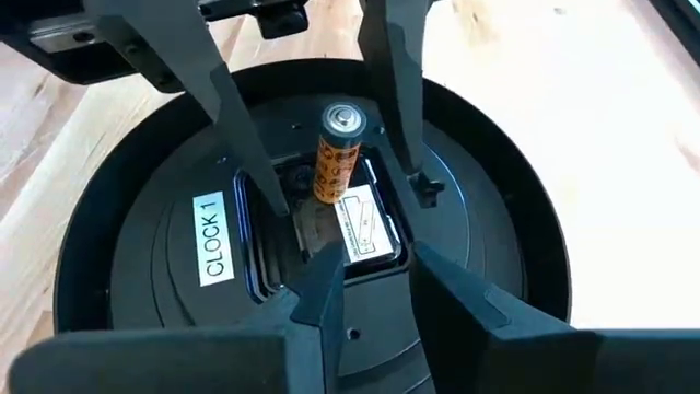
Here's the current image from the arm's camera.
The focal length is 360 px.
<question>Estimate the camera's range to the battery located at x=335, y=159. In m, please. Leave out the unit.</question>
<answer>0.123</answer>
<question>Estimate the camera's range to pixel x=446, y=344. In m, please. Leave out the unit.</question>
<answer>0.075</answer>
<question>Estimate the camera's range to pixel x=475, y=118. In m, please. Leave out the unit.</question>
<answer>0.181</answer>
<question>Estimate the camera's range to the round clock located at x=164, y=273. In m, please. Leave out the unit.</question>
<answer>0.139</answer>
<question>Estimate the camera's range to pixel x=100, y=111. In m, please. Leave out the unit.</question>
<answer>0.228</answer>
